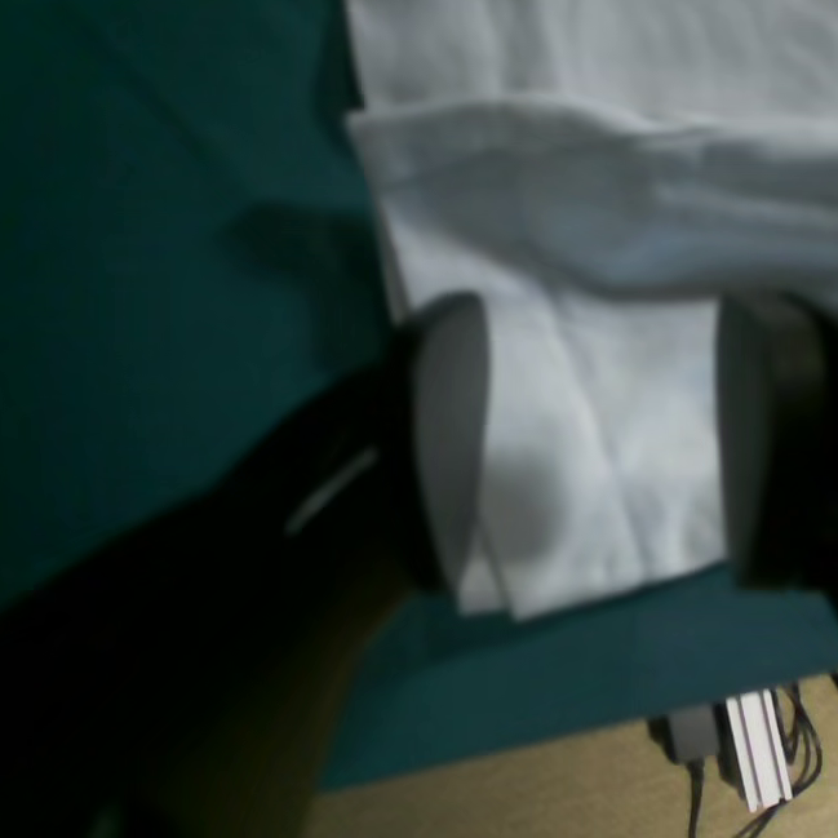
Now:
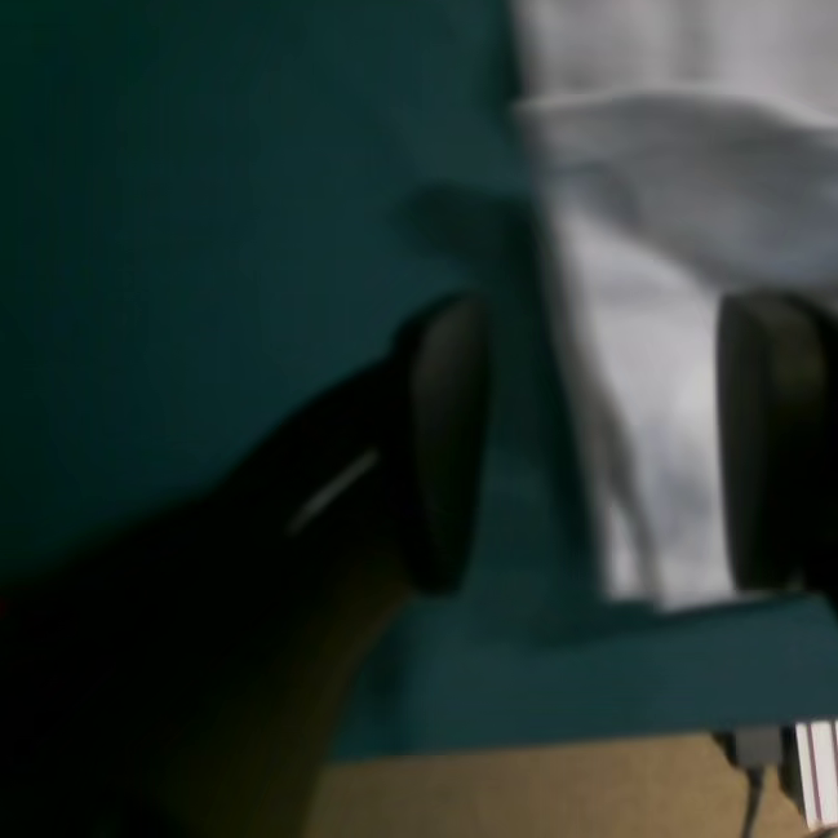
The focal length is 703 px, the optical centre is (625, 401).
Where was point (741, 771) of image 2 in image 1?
[681, 765]
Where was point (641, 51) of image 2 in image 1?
[471, 60]
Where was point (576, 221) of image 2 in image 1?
[412, 234]
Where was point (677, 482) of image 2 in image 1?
[535, 482]
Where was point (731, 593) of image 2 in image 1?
[597, 586]
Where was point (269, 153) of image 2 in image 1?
[83, 177]
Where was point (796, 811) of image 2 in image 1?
[737, 796]
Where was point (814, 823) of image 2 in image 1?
[755, 804]
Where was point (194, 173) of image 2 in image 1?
[1, 203]
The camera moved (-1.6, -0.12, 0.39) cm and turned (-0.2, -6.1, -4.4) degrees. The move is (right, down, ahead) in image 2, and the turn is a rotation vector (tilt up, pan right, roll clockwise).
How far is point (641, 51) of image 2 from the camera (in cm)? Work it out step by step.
Same point in image 1: (471, 60)
Lens distortion: small
With the camera's turn undone = (471, 60) rotated by (0.2, 6.1, 4.4) degrees = (574, 54)
Parallax in x = 574 - 641 = -67 px
Pixels from centre = 574 - 625 = -51 px
Depth = (focal length * move right - pixels from centre * move ahead) / parallax = (703 * (-1.6) - (-51) * 0.39) / (-67) = (-1124.8 - (-19.89)) / (-67) = -1104.91 / (-67) = 16.5 cm
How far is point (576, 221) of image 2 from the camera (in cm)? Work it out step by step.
Same point in image 1: (412, 234)
Lens distortion: small
With the camera's turn undone = (412, 234) rotated by (0.2, 6.1, 4.4) degrees = (504, 223)
Parallax in x = 504 - 576 = -72 px
Pixels from centre = 504 - 625 = -121 px
Depth = (focal length * move right - pixels from centre * move ahead) / parallax = (703 * (-1.6) - (-121) * 0.39) / (-72) = (-1124.8 - (-47.19)) / (-72) = -1077.61 / (-72) = 15.0 cm
